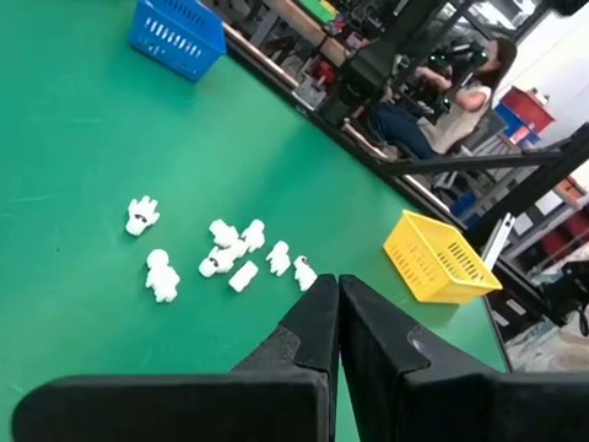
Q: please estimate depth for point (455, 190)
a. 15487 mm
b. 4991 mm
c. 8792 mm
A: b
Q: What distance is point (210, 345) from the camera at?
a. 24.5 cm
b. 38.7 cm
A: a
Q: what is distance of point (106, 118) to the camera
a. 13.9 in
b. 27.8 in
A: a
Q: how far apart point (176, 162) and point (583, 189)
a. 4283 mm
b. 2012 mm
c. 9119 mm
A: a
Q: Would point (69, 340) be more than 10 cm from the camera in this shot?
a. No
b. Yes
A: b
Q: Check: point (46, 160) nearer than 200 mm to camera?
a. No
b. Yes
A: a
